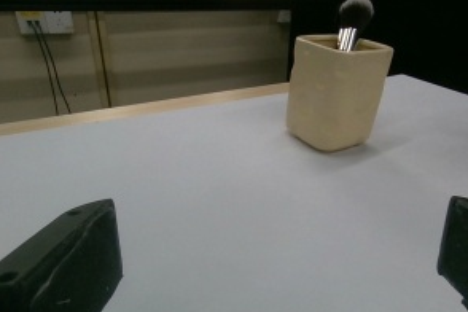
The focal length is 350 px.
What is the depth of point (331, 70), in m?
0.332
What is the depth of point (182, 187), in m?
0.312
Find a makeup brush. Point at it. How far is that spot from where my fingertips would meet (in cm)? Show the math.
Where the fingertips would meet: at (275, 212), depth ≈ 11.4 cm
Makeup brush: at (358, 15), depth ≈ 37.4 cm
Forward = object depth - fingertip depth = 37.4 - 11.4 = 26.0 cm
Right of the fingertips ≈ 11.4 cm
Down from the fingertips ≈ -19.8 cm
Total distance = √(forward² + right² + down²) = √(26.0² + 11.4² + (-19.8)²) = 34.6 cm
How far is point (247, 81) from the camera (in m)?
1.874
